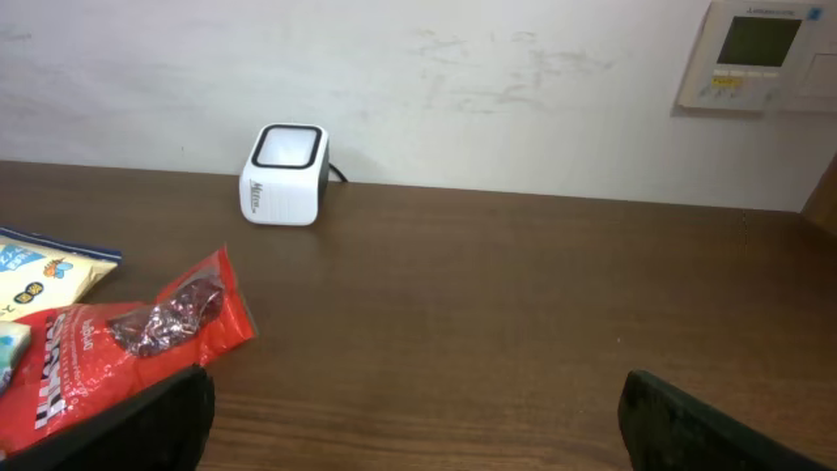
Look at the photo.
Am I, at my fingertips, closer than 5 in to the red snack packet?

No.

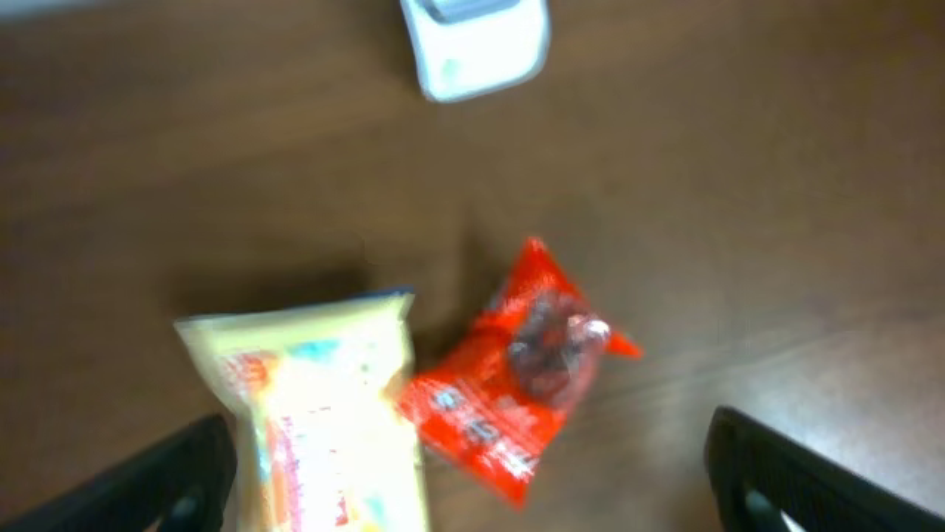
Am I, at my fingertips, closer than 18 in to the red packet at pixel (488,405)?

Yes.

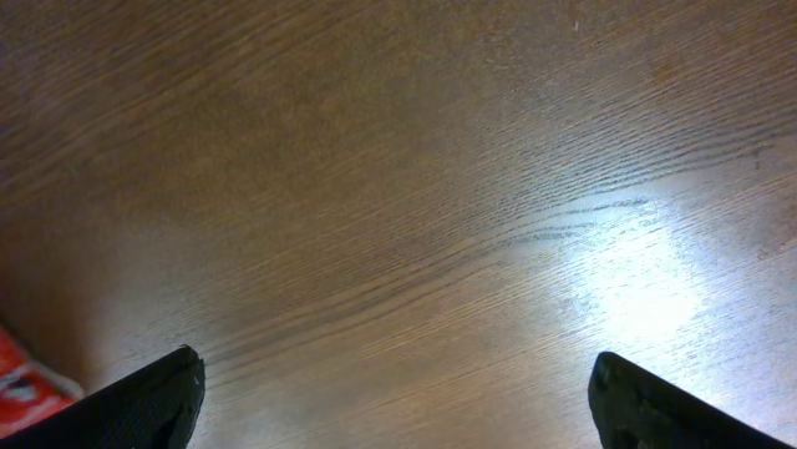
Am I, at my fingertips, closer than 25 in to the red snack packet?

Yes.

